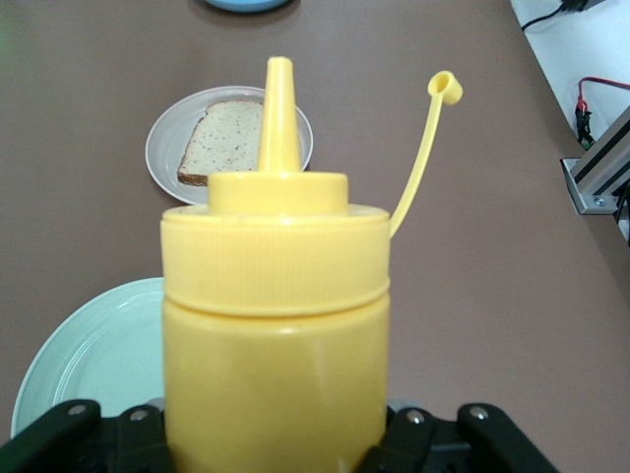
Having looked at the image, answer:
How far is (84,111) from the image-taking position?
50.5 centimetres

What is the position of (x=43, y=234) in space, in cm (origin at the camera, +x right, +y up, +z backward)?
(-29.6, 0.5, -40.8)

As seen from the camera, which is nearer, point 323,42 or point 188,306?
point 188,306

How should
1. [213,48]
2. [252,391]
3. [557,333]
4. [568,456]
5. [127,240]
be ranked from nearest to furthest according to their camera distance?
[252,391]
[568,456]
[557,333]
[127,240]
[213,48]

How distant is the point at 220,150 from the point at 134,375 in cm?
26.1

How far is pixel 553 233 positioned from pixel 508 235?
5.5 cm

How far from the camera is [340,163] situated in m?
0.47

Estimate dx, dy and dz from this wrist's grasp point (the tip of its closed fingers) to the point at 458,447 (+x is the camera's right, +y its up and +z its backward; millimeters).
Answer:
(47, 6, 67)

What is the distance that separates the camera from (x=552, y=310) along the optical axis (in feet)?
1.26

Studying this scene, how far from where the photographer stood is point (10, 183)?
0.44 m

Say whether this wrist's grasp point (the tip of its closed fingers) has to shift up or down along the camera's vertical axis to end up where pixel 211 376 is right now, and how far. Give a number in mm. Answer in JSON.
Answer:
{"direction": "up", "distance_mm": 29}

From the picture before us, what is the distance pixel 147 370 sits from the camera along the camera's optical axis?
0.33m

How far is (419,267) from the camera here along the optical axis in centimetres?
40.5

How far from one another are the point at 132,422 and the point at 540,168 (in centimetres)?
52.4

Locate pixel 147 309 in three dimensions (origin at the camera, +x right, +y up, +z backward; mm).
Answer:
(-161, -68, -358)

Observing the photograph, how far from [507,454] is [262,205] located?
0.08m

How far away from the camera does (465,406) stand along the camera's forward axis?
4.27 inches

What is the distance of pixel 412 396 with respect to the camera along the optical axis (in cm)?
33.8

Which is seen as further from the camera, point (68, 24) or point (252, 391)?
point (68, 24)

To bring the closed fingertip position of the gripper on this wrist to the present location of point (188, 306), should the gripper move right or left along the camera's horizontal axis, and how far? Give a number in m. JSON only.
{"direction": "left", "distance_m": 0.018}

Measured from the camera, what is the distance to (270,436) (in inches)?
3.28

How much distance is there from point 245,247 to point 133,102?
0.53 metres

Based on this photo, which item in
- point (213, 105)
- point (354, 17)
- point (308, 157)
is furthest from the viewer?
point (354, 17)

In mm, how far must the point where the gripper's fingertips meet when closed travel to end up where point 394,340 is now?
220

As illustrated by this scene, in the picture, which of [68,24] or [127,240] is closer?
[127,240]

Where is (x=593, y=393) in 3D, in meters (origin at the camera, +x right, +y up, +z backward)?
(0.252, -0.142, -0.345)

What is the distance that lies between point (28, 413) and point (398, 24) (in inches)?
27.76
